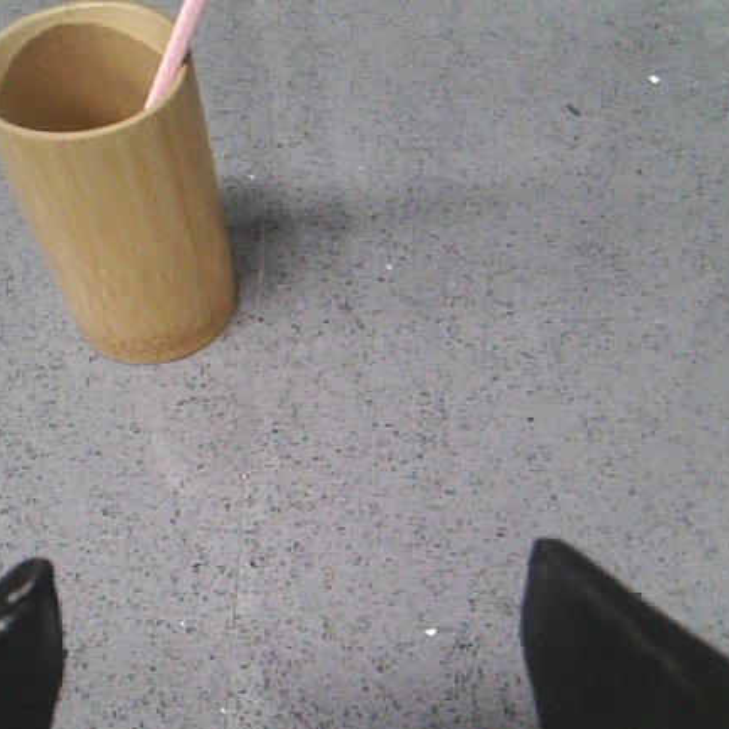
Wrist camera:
From the fingertips, the distance to the chopstick seen at (x=175, y=49) comes to 23 centimetres.
In the gripper's forward direction, the gap from the tips to the bamboo holder seen at (x=110, y=194) measures 20 centimetres.
The lateral correction needed for the bamboo holder seen at (x=110, y=194) is to the left.
In tool coordinates, the vertical delta from the gripper's pointing axis to the bamboo holder seen at (x=110, y=194) is 3 centimetres up.
